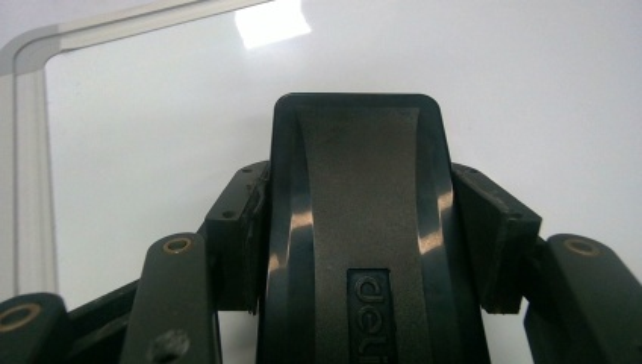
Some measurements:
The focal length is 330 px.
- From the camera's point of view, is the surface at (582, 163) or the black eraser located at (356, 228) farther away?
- the surface at (582, 163)
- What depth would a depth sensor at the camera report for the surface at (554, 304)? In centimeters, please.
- about 5.7 cm
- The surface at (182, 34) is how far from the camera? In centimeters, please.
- about 15.0 cm
